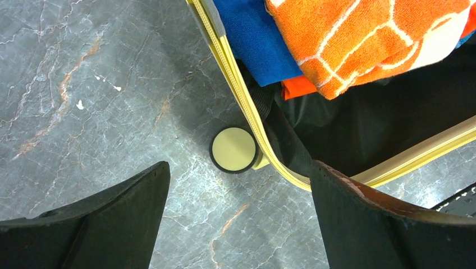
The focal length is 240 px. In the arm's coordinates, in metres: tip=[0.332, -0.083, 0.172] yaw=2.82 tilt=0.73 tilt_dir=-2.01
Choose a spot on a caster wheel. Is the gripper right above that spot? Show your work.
Caster wheel: at (233, 145)
Where the gripper would land: (228, 136)
Gap right in the image ≈ 0.004 m
Gap up in the image ≈ -0.010 m
Image right, in the arm's axes = (cos(yaw), sin(yaw)) = (cos(2.82), sin(2.82)) = (-0.949, 0.316)
Image up, in the arm's axes = (-sin(yaw), cos(yaw)) = (-0.316, -0.949)
Move = gap right × image right + gap up × image up = 0.004 × (-0.949, 0.316) + (-0.010) × (-0.316, -0.949) = (-0.001, 0.011) m
Goal = tip + move = (0.332, -0.083) + (-0.001, 0.011) = (0.331, -0.072) m
Length of the move = √((-0.001)² + 0.011²) = 0.011 m
Lined up (within 0.02 m)? 0.011 < 0.02, so yes
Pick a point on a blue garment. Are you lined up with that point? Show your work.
Blue garment: at (260, 49)
Where the gripper would land: (228, 136)
Gap right in the image ≈ 0.028 m
Gap up in the image ≈ 0.085 m
Image right, in the arm's axes = (cos(yaw), sin(yaw)) = (cos(2.82), sin(2.82)) = (-0.949, 0.316)
Image up, in the arm's axes = (-sin(yaw), cos(yaw)) = (-0.316, -0.949)
Move = gap right × image right + gap up × image up = 0.028 × (-0.949, 0.316) + 0.085 × (-0.316, -0.949) = (-0.053, -0.072) m
Goal = tip + move = (0.332, -0.083) + (-0.053, -0.072) = (0.279, -0.155) m
Length of the move = √((-0.053)² + (-0.072)²) = 0.089 m
Lined up (within 0.02 m)? 0.089 ≥ 0.02, so no
